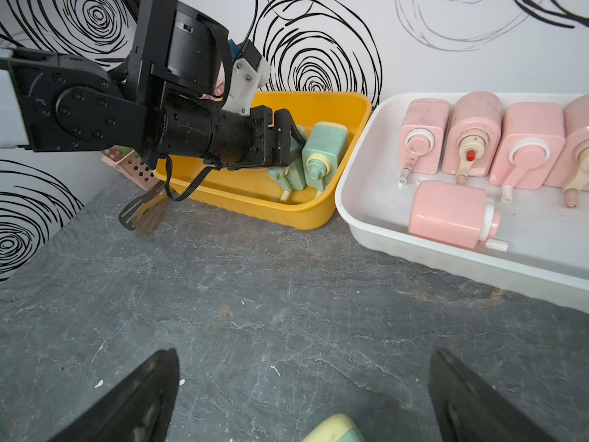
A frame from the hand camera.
Query: Drag the pink sharpener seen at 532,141 horizontally toward the nearest side edge of the frame. Which of its sides is at the front, right or left?
Result: right
Query: Should someone behind the camera, looking the same way, grab the white storage box seen at 587,260 with their right or left hand to avoid reaching across their body?
Result: right
